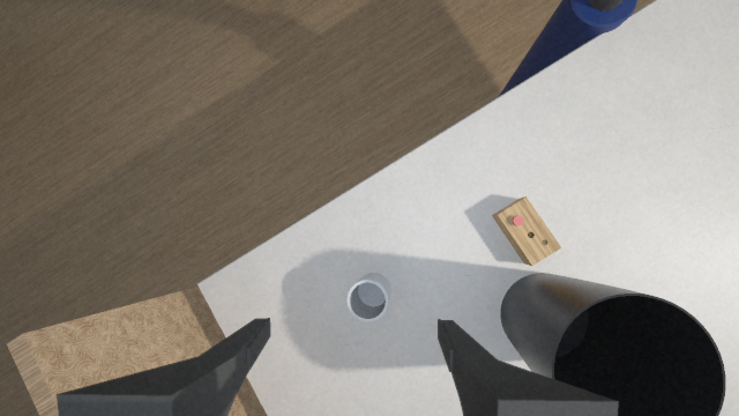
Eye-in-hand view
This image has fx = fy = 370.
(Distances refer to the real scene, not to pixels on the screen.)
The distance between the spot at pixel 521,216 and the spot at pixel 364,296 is 24.4 centimetres.
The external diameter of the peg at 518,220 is 1.3 centimetres.
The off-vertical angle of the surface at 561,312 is 1°.
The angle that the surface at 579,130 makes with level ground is 0°.
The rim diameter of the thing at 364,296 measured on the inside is 4.5 centimetres.
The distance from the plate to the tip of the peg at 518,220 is 0.7 centimetres.
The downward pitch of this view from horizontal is 83°.
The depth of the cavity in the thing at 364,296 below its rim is 7.5 centimetres.
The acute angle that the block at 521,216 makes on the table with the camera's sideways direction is 58°.
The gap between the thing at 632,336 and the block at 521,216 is 1.5 centimetres.
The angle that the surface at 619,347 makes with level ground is 88°.
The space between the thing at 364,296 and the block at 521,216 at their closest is 17.6 centimetres.
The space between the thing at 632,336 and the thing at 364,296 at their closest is 15.2 centimetres.
